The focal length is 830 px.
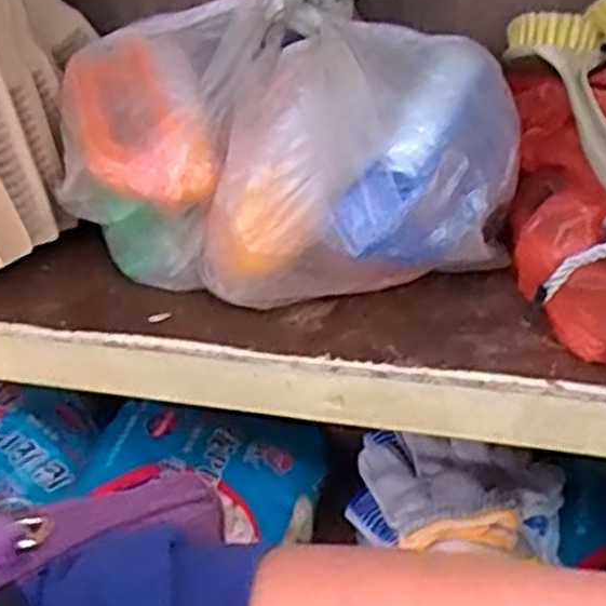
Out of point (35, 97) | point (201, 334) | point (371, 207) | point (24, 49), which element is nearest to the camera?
point (371, 207)

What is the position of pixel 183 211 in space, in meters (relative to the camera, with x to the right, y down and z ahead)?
(-0.062, -0.047, 0.426)

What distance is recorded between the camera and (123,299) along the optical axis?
451 mm

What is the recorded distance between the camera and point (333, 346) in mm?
408

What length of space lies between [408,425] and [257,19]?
0.740ft

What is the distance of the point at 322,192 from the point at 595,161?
0.14 metres

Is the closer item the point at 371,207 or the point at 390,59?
the point at 371,207

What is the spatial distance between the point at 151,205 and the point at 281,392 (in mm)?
116

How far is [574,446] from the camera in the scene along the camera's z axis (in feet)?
1.28

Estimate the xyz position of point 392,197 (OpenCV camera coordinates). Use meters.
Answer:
(0.041, -0.049, 0.381)

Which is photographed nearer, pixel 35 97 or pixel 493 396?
pixel 493 396

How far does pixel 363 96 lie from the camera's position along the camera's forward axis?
1.348 ft

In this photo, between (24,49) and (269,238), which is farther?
(24,49)

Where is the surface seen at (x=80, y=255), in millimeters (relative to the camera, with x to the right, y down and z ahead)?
(-136, -29, 504)

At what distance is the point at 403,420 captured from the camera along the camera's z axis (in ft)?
1.33

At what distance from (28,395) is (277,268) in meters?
0.37

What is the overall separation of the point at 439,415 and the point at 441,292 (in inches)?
3.13

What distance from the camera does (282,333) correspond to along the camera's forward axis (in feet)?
1.38

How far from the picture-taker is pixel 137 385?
431mm

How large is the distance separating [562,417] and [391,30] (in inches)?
8.31

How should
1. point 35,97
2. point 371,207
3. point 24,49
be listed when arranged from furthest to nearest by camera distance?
point 24,49, point 35,97, point 371,207

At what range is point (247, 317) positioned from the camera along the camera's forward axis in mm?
439

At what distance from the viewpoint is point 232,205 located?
1.347ft
